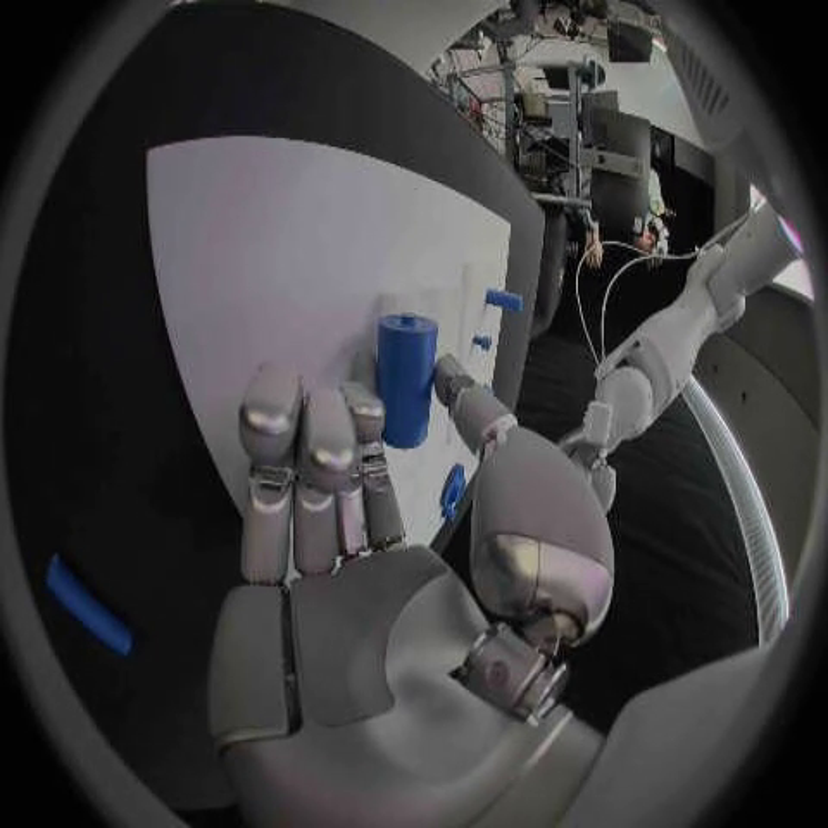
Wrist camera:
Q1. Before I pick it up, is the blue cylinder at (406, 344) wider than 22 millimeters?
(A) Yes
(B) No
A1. A

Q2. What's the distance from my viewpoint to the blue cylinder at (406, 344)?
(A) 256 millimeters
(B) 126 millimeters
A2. B

